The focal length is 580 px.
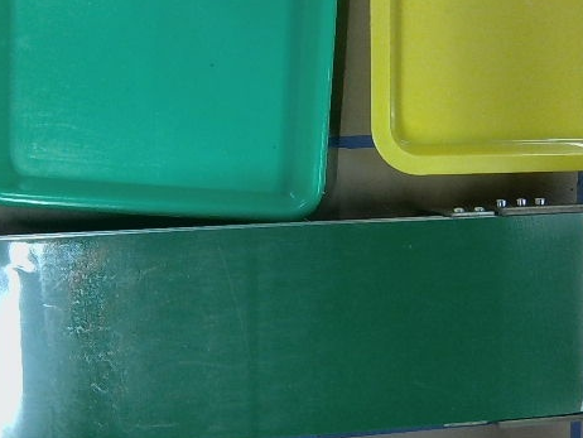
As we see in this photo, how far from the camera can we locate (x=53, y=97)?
1.448ft

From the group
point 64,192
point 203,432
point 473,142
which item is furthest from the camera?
point 473,142

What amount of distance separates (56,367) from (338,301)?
19.5 centimetres

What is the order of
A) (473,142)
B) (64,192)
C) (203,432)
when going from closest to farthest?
(203,432) → (64,192) → (473,142)

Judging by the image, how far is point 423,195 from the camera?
18.38 inches

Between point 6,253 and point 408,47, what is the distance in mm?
321

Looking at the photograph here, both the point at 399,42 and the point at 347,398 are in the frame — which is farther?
the point at 399,42

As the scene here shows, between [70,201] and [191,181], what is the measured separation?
8.8 centimetres

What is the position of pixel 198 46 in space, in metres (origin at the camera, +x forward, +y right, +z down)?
(0.444, -0.069, -0.128)

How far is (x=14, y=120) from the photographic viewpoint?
43.9 centimetres

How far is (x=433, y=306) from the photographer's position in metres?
0.404

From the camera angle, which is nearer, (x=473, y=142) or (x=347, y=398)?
(x=347, y=398)

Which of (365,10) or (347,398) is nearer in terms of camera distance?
(347,398)

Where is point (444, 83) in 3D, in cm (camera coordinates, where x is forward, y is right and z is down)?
(45.6, 12.0, -10.5)

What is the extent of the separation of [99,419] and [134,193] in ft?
0.530

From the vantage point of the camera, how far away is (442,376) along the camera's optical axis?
409 mm

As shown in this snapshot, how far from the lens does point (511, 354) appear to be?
410 millimetres

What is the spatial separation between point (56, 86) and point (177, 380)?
23.2cm

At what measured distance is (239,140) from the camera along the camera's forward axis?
1.483ft

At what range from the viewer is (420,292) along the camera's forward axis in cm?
40.3

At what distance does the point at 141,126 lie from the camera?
44.7 centimetres

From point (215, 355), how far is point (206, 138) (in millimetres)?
164

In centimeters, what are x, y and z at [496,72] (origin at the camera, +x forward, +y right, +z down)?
(45.7, 16.1, -11.5)
